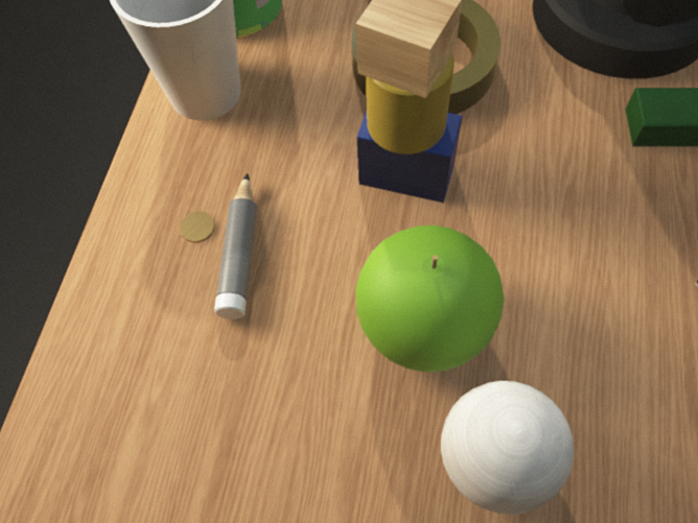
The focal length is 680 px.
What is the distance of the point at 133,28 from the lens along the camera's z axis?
421 mm

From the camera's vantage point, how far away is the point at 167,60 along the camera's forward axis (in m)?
0.440

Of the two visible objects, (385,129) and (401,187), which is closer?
(385,129)

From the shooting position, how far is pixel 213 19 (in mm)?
423

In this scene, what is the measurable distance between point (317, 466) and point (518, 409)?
122mm

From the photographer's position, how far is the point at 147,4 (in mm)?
466

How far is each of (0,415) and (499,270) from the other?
0.978 metres

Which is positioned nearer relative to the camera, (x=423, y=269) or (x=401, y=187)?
(x=423, y=269)

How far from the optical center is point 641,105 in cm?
46.3

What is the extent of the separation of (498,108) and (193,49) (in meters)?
0.217

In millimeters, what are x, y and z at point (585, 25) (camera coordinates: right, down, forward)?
(167, -166, 485)

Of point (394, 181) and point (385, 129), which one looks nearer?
point (385, 129)

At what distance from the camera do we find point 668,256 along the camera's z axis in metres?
0.435

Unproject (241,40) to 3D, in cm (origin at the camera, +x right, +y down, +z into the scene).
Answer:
(-8.4, -17.3, 54.0)

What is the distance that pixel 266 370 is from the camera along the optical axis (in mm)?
409

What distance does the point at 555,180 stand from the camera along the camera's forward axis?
46.6 centimetres

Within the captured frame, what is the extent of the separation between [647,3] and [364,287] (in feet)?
0.896
